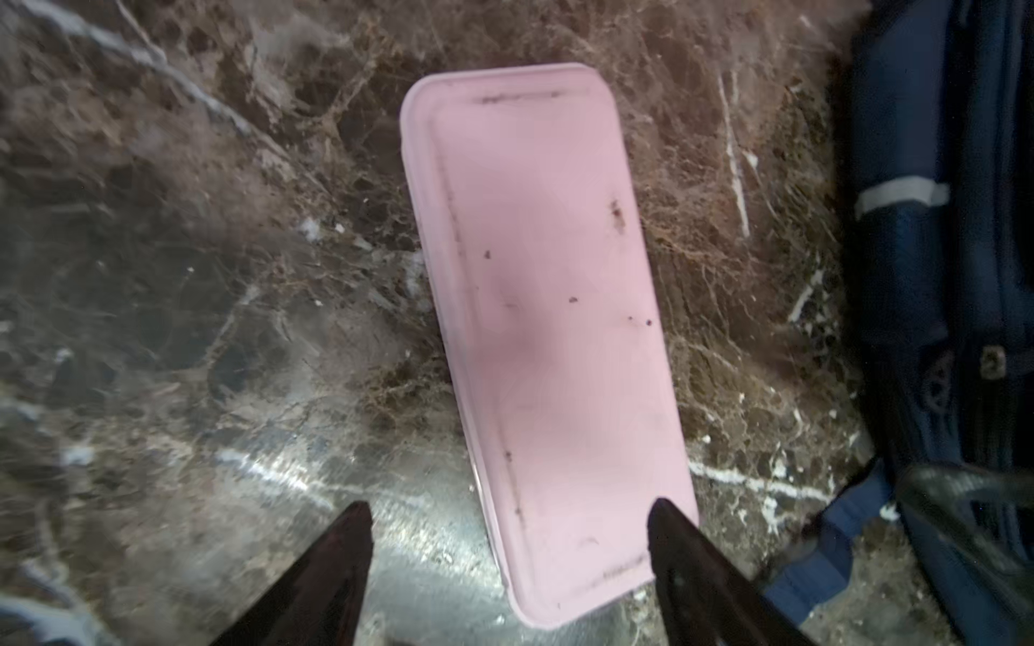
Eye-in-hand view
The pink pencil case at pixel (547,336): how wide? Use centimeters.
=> Approximately 8.9 cm.
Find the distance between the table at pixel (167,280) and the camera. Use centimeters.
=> I'd say 13.1 cm.
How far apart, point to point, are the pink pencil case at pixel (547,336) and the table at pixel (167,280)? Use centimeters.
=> Best guess: 14.0 cm.
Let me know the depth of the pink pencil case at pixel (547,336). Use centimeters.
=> The camera is 13.9 cm from the pink pencil case at pixel (547,336).
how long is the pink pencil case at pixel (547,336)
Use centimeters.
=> Approximately 19.9 cm.
